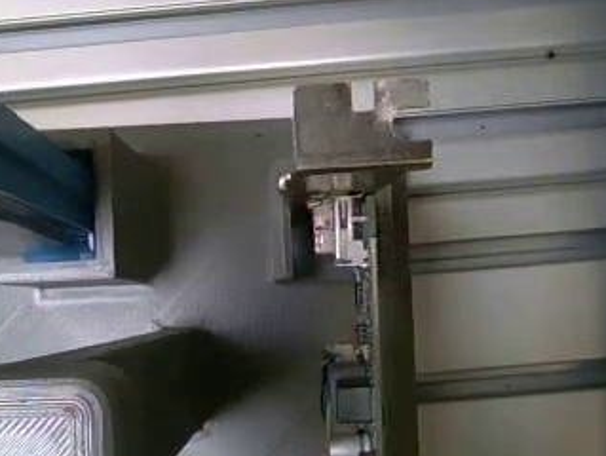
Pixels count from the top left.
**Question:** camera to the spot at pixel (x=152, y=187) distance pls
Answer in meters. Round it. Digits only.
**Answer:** 0.22

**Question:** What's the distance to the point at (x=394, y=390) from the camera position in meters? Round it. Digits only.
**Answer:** 0.14

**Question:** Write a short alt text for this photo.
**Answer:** A circuit board with a metal bracket stands upright among grey fixtures on a workbench.

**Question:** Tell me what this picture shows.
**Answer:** A close view from above of an upright circuit board with a metal bracket at its end, with grey fixtures and a blue part to the left and a pale grooved metal surface to the right.

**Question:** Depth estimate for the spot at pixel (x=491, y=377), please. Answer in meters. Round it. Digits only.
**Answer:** 0.22

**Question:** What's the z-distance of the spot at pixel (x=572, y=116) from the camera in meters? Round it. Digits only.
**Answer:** 0.23

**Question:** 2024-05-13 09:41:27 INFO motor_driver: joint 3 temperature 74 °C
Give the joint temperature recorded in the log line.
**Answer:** 74 °C

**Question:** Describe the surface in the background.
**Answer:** It is a pale metal surface with long parallel grooves, partly covered by a grey plate.

